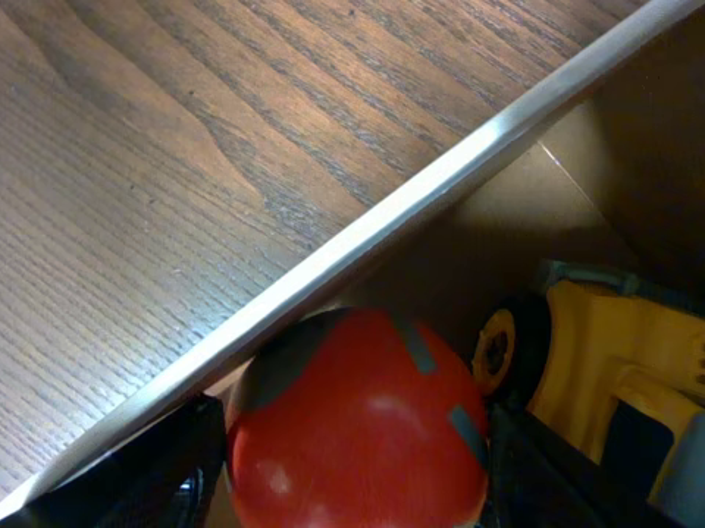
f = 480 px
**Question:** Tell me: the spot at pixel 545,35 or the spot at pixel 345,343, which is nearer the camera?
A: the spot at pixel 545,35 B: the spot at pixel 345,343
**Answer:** B: the spot at pixel 345,343

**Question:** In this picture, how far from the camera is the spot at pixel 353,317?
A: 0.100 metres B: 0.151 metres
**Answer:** A: 0.100 metres

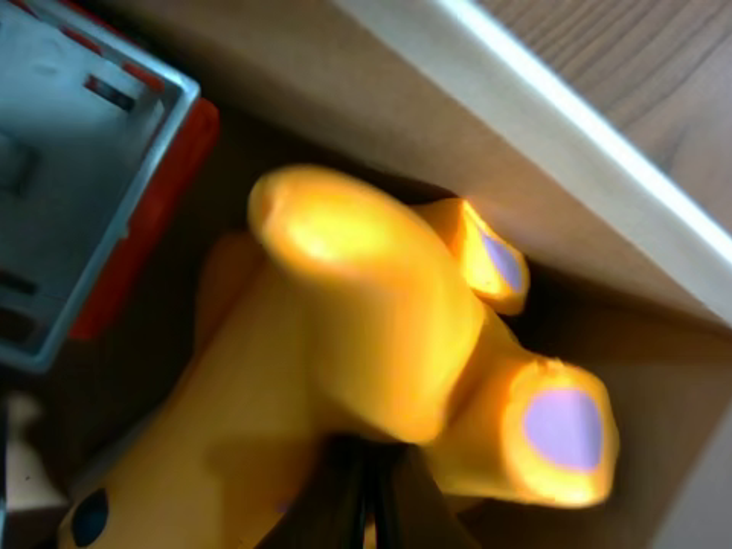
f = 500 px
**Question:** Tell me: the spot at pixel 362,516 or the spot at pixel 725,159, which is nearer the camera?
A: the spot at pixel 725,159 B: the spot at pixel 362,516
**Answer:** B: the spot at pixel 362,516

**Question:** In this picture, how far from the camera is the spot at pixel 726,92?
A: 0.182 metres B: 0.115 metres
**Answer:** A: 0.182 metres

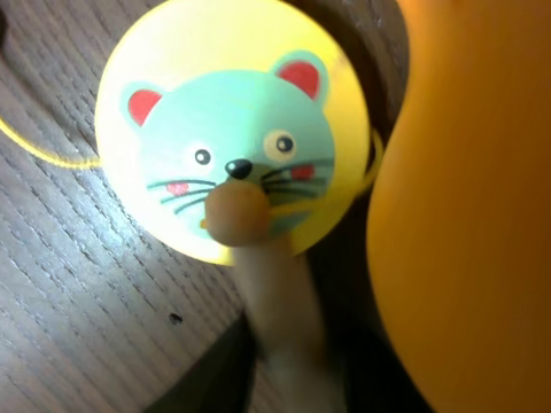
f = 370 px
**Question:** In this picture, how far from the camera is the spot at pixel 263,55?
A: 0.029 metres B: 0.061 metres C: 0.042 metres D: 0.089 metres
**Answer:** B: 0.061 metres

